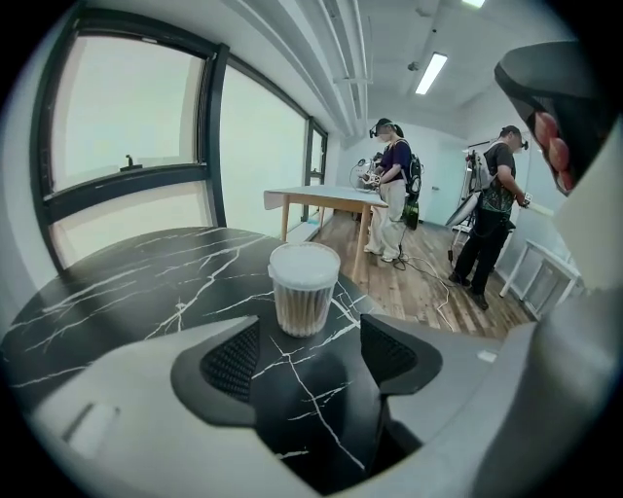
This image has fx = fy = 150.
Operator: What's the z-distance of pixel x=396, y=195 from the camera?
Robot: 132.4 cm
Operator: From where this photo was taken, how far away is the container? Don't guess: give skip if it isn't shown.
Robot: 9.7 cm
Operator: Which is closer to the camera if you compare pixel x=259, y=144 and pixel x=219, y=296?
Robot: pixel x=219, y=296
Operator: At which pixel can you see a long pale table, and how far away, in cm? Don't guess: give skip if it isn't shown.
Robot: x=321, y=198, 89.2 cm
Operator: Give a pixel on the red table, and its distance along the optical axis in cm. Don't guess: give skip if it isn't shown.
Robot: skip
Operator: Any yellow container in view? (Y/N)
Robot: N
